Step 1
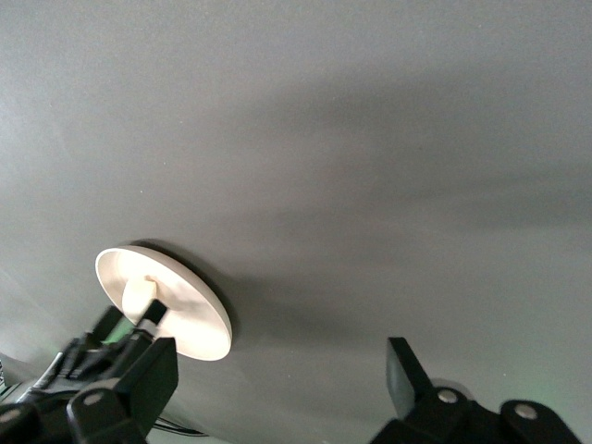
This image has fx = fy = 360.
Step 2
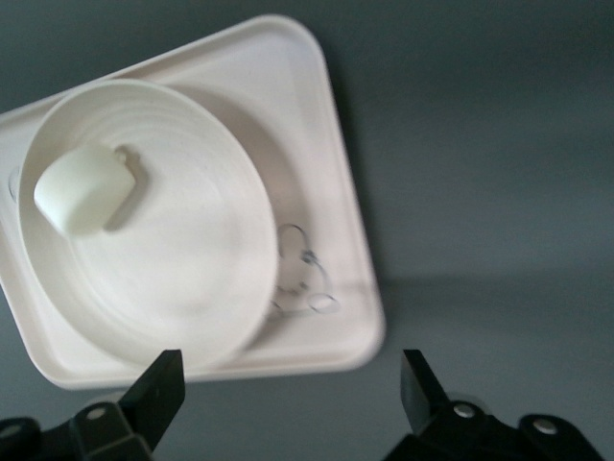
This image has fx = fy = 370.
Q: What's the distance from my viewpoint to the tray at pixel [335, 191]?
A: 0.232m
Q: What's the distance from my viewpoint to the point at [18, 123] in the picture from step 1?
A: 0.369m
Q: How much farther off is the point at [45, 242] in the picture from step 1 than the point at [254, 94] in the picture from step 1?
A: 0.279m
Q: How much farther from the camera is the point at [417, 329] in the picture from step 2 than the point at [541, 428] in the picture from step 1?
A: 0.154m
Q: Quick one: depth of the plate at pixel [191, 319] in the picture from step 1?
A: 0.471m
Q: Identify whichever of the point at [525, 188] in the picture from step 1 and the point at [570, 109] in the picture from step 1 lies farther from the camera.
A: The point at [525, 188] in the picture from step 1
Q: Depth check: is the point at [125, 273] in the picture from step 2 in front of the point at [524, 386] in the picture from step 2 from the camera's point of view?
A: No
